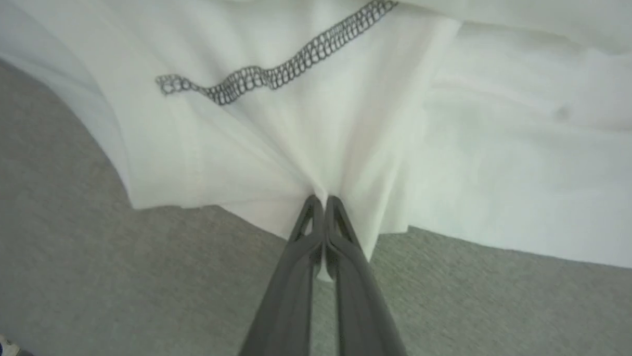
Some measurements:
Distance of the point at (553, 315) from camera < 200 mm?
yes
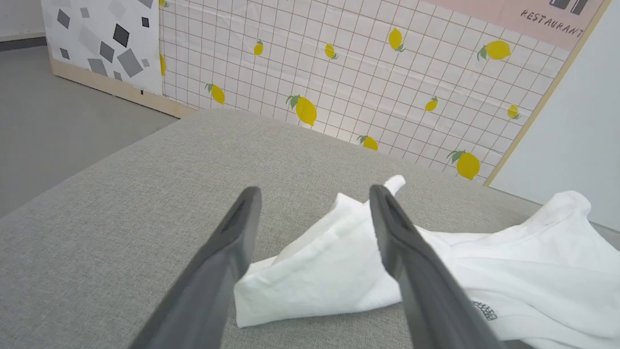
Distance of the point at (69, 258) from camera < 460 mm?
yes
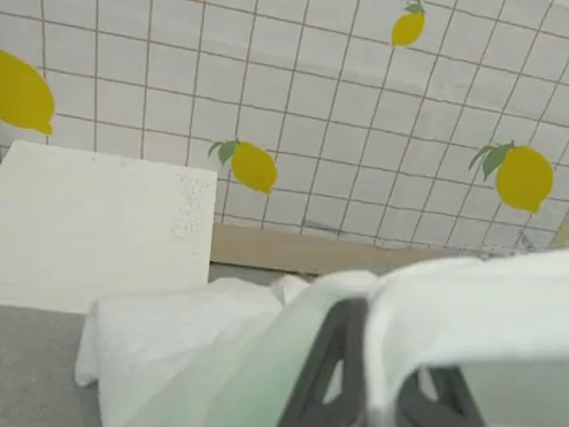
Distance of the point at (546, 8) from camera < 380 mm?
no
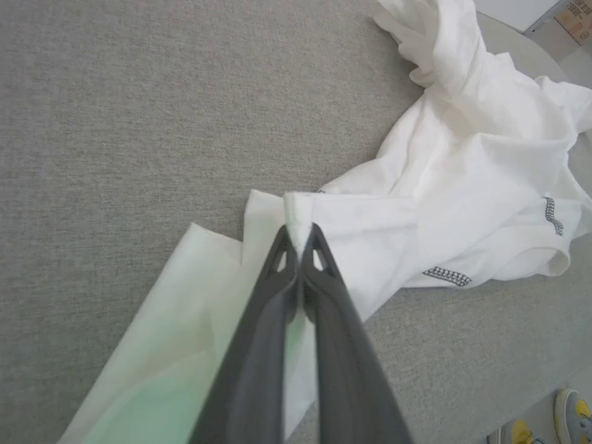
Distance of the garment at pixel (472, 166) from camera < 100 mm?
no
